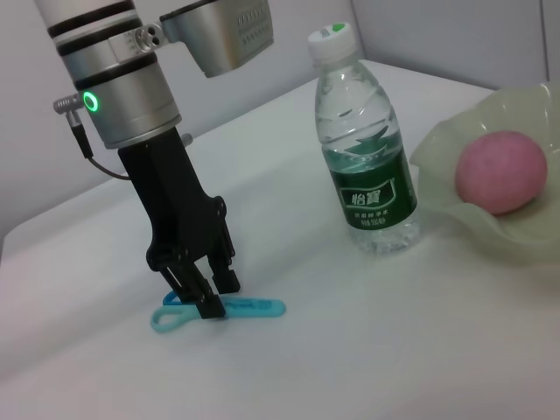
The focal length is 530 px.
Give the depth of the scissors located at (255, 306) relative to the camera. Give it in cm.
41.9cm

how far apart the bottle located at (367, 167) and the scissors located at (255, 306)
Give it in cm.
14.1cm

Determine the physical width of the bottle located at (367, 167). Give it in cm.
5.8cm

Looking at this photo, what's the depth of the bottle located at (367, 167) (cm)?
37.6cm

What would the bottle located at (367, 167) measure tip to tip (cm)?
17.4cm

